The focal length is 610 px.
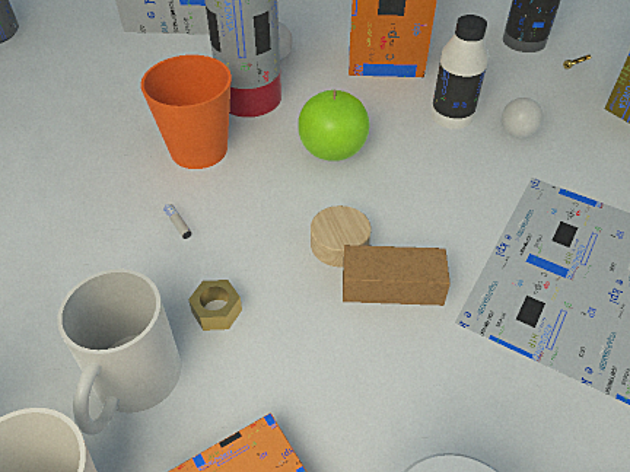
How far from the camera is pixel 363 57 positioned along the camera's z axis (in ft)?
2.451

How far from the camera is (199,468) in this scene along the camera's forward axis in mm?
421

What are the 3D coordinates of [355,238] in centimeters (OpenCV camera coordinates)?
(3.6, 0.2, 56.0)

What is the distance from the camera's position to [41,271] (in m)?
0.565

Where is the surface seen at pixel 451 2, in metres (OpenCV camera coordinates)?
(0.196, -0.337, 0.886)

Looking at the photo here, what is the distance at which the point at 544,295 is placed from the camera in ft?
1.807

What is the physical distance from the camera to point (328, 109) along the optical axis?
615mm

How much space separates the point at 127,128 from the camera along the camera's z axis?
2.298ft

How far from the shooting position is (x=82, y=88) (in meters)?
0.751

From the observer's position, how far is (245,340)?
519mm

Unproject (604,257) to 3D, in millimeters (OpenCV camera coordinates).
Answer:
(271, 20, 579)

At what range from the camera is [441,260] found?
0.533 m
